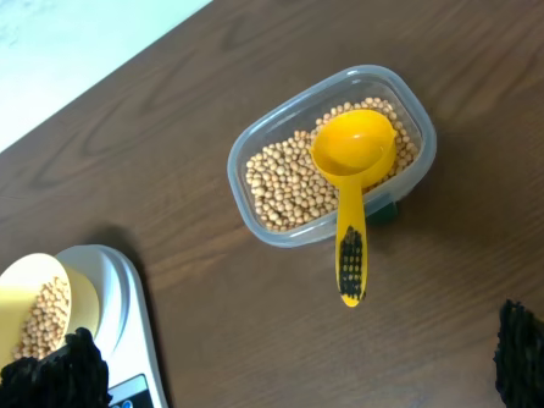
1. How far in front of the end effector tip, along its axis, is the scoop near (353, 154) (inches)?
9.5 inches
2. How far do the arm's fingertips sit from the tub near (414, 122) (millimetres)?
245 millimetres
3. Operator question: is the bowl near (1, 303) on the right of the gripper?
no
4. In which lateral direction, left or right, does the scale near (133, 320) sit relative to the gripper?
left
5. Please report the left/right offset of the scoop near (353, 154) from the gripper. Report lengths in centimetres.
right: 5.1 centimetres
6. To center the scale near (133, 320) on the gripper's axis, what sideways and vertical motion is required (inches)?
left: 6.0 inches; down: 7.0 inches
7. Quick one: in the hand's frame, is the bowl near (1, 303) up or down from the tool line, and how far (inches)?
down: 6.5 inches
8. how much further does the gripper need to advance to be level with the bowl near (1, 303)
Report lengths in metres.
0.243 metres
